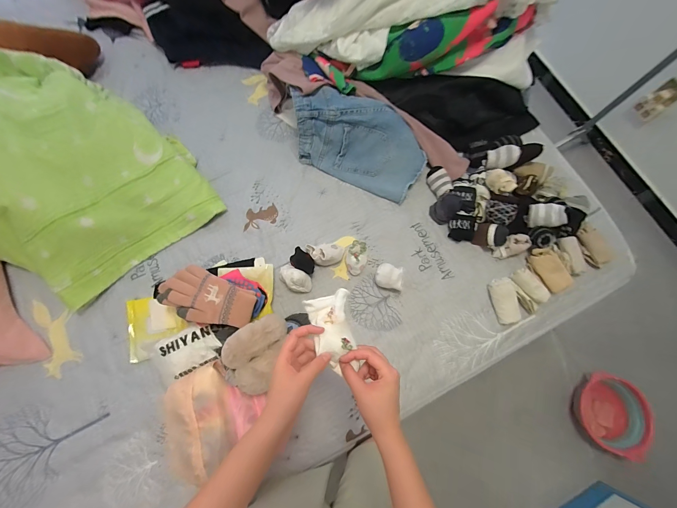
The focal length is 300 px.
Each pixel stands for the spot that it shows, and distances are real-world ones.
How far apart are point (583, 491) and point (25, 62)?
219.4cm

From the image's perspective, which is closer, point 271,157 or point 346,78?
point 346,78

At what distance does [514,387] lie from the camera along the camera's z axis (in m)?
1.291

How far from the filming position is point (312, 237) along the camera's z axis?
0.788m

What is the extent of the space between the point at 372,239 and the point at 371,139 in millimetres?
268

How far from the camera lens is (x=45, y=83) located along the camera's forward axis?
2.422 ft

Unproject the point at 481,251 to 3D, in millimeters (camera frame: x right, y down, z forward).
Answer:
(387, -7, 797)

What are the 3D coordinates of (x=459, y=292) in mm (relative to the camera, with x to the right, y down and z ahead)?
(312, 100, 761)

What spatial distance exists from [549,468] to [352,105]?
148.5 centimetres

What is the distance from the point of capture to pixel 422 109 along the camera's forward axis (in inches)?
32.53

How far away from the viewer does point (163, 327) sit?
2.296ft

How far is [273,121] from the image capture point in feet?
2.929

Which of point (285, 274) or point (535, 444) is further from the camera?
point (535, 444)

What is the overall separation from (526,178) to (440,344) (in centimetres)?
48.5

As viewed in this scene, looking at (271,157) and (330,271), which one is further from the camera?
(271,157)

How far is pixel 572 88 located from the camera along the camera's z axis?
1567 mm

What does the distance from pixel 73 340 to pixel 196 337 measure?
0.330 m

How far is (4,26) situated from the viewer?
0.817m

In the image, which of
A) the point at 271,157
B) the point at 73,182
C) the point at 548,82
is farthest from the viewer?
the point at 548,82

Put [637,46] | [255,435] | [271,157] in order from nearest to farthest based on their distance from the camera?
[255,435], [271,157], [637,46]

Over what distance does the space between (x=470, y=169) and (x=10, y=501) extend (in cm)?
132.4

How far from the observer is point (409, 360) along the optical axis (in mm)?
714

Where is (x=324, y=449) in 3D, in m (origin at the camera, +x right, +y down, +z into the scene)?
(-0.032, 0.439, 0.664)
